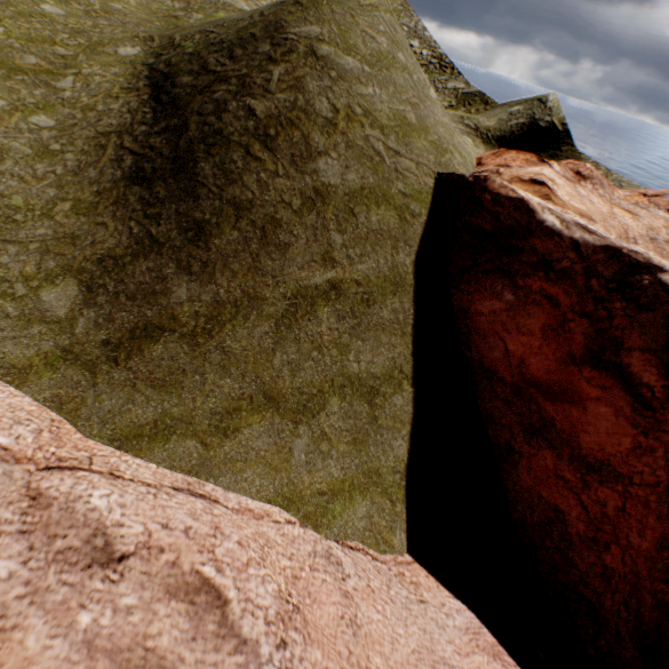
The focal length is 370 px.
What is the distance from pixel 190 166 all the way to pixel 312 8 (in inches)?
391

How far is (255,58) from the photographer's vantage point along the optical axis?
15890 mm

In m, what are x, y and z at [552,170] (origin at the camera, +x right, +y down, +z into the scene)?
(10.79, -8.10, 18.51)

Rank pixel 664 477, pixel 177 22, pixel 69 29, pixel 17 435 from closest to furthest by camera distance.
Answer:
pixel 17 435, pixel 664 477, pixel 69 29, pixel 177 22

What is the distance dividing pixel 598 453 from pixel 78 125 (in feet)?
80.5

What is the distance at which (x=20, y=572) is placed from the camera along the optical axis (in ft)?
25.6

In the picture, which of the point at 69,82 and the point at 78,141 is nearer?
the point at 78,141

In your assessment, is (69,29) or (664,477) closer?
(664,477)

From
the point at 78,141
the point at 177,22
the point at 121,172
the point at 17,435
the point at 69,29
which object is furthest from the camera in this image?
the point at 177,22

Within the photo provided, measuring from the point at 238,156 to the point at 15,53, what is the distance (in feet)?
45.8

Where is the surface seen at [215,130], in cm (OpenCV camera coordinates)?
(-476, -810, 1445)

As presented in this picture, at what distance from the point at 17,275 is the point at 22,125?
7.67 m

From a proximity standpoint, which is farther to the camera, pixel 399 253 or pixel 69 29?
pixel 69 29

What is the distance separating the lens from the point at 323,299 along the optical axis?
13.9m

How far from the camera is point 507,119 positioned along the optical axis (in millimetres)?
31272

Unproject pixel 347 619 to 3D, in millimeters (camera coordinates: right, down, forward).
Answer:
(332, 7961, 10227)

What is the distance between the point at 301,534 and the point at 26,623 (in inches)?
262

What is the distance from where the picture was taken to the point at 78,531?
27.8ft

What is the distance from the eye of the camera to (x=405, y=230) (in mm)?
15791

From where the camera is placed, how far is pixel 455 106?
36846 millimetres

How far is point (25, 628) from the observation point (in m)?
7.25

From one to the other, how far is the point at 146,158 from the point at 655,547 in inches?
884

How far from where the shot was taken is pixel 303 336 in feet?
44.1
